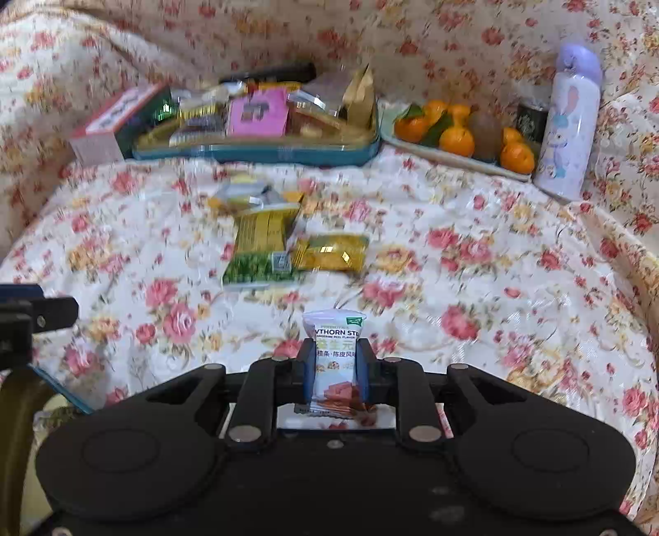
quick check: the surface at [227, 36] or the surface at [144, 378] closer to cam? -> The surface at [144, 378].
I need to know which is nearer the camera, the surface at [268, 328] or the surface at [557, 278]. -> The surface at [268, 328].
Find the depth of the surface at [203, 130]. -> 28.5 cm.
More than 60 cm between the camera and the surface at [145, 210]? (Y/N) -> N.
